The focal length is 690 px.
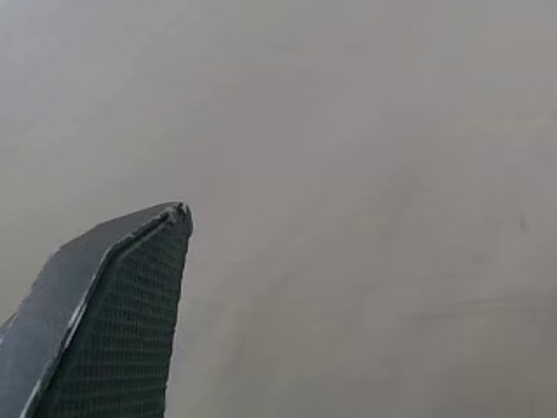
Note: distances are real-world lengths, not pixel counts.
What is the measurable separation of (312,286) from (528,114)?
0.08m

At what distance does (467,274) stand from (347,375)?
1.54 inches

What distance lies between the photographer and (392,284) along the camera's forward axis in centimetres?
16.9

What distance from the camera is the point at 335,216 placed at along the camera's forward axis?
0.606 feet

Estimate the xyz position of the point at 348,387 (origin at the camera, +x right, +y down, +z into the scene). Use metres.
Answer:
(0.015, 0.038, 0.150)

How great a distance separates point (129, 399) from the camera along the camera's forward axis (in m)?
0.08

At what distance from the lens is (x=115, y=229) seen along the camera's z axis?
0.09 meters

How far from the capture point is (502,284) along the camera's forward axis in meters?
0.16

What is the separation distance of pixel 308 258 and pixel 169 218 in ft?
0.27

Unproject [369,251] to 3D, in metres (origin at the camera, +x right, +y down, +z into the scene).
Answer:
(0.024, 0.011, 0.176)

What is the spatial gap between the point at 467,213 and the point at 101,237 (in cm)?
11.7

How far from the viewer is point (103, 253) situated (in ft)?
0.26

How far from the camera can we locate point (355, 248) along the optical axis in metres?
0.18

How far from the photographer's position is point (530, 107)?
19.7 cm

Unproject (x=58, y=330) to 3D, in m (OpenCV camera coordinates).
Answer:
(-0.020, 0.011, 0.067)

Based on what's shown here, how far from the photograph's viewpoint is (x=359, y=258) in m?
0.17
